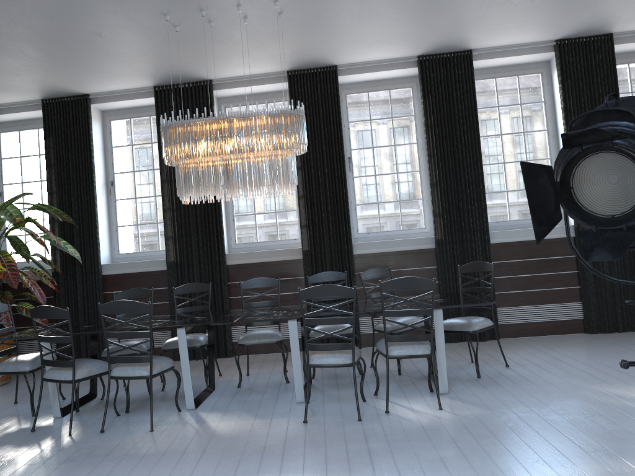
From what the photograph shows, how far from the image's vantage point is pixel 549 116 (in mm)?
6567

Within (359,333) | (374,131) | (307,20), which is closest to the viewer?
(307,20)

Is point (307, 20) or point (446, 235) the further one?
point (446, 235)

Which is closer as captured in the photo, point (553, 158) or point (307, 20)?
point (307, 20)

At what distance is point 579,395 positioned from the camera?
12.9 feet

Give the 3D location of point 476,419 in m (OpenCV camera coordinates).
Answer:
(1.05, 1.34, 3.61)

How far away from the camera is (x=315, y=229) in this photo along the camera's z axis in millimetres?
6396

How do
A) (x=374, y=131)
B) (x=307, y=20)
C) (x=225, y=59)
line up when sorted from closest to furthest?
(x=307, y=20) → (x=225, y=59) → (x=374, y=131)

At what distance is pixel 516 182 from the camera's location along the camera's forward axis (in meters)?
6.61

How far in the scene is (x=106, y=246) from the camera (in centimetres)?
696

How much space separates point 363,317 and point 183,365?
2.57 meters

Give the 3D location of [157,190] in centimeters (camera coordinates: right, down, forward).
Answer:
(-206, -33, 706)

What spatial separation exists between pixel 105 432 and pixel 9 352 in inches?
63.2

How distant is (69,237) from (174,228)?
1.31 m

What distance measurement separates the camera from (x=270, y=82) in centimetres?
660

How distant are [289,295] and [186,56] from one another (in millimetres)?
2900

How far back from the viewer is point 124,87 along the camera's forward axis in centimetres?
659

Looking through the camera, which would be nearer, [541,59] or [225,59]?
[225,59]

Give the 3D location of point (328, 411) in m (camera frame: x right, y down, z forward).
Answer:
(0.08, 1.45, 4.07)

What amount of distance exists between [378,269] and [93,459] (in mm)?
3060

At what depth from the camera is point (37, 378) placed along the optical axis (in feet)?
20.3

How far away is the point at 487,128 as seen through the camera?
6666mm

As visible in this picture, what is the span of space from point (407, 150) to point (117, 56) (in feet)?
11.3
